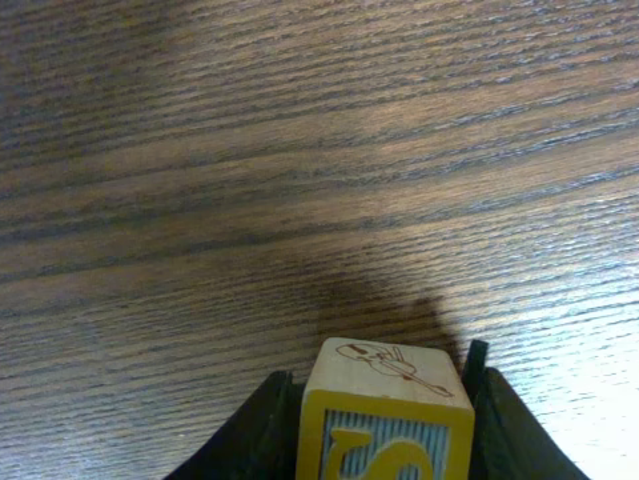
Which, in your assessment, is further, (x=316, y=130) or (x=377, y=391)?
(x=316, y=130)

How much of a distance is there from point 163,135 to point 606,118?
0.353ft

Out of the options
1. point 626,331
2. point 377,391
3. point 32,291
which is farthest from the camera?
point 32,291

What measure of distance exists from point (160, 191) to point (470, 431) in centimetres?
8.9

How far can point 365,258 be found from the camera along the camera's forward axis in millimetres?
106

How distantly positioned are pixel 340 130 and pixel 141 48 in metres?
0.053

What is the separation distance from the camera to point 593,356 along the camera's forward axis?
3.93 inches

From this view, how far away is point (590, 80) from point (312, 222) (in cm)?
7.4

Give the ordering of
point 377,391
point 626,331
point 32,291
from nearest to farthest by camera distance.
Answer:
point 377,391 < point 626,331 < point 32,291

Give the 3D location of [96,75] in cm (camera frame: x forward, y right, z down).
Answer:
(11.3, -5.5, -4.1)

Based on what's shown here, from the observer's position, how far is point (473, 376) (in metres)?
0.097

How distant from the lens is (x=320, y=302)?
0.356 ft

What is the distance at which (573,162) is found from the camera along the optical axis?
9.8 centimetres

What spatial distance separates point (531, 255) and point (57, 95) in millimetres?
125

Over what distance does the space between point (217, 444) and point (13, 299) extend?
8.9 cm

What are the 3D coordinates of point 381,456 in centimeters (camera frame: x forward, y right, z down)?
(7.4, 1.1, 3.8)

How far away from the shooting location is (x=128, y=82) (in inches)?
4.39

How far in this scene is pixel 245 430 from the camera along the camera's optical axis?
66mm

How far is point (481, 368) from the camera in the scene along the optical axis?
0.325 ft

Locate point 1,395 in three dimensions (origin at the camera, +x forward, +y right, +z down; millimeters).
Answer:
(123, -85, 42)

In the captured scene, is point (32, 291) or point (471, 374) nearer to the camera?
point (471, 374)

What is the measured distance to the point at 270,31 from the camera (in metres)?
0.106

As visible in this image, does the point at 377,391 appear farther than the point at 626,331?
No
